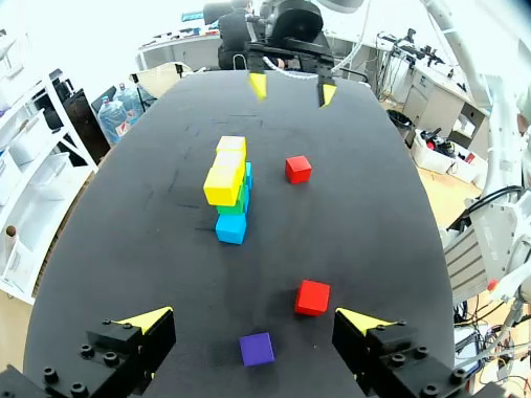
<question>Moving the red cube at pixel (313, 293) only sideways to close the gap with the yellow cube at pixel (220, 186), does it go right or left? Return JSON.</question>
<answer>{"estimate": "left"}</answer>
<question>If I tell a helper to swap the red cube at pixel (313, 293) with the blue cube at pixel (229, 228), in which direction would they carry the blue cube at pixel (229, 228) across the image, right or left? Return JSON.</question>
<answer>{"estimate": "right"}</answer>
